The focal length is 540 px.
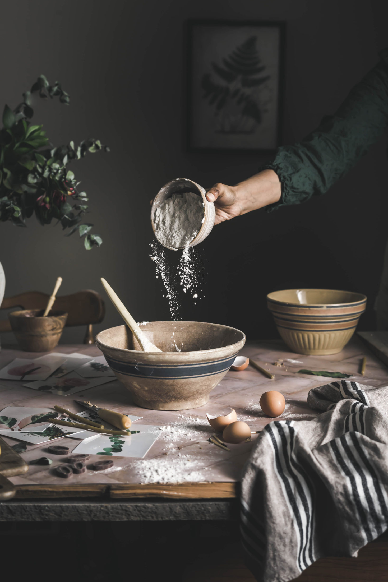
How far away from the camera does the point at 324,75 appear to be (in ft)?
7.73

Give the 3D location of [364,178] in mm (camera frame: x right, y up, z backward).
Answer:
(758, 501, -2442)

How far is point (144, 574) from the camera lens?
3.41ft

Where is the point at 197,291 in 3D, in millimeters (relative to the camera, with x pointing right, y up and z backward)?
(15, -3, -2487)

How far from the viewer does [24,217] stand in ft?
5.09

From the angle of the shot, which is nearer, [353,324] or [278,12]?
[353,324]

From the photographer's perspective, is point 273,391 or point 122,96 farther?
point 122,96

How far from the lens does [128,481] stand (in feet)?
2.60

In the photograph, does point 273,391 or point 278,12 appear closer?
point 273,391

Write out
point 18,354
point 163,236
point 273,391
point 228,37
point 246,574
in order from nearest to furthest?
point 246,574 < point 273,391 < point 163,236 < point 18,354 < point 228,37

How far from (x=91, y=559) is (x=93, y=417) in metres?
0.67

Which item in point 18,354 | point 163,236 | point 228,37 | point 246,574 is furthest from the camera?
point 228,37

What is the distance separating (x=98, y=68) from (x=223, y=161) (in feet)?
2.15

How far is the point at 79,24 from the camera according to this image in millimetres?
2274

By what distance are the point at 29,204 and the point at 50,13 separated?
1186 mm

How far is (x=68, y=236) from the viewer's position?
2177 mm

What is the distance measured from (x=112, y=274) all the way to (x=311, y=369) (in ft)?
4.17

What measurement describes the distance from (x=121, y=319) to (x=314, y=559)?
6.02 feet

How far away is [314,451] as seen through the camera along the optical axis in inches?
32.4

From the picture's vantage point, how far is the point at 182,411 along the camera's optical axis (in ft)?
3.58

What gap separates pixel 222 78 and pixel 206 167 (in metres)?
0.37

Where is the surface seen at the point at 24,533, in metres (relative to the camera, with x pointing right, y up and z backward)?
(-0.52, -0.75, -1.66)

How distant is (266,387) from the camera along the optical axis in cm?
124
